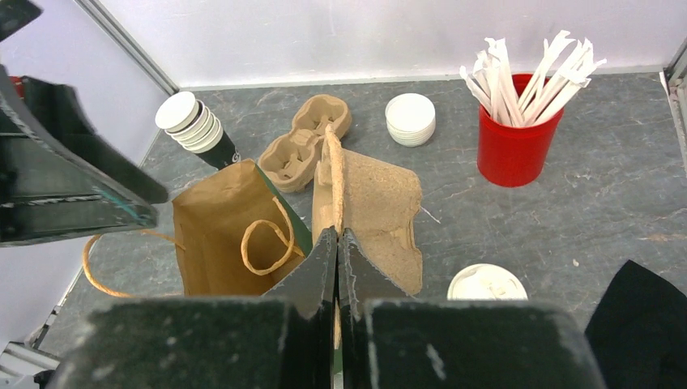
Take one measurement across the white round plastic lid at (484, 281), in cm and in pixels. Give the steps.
Real size ≈ 7.6 cm
Edges: (452, 281), (519, 281)
Apparent size = 519 − 452 = 67 px
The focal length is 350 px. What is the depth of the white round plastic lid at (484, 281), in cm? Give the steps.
Depth = focal length × real size / apparent size = 350 × 7.6 / 67 = 39.7 cm
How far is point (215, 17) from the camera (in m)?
0.782
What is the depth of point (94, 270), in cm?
76.7
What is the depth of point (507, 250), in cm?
54.0
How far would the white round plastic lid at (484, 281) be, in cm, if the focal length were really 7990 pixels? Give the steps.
Depth = focal length × real size / apparent size = 7990 × 7.6 / 67 = 906.3 cm
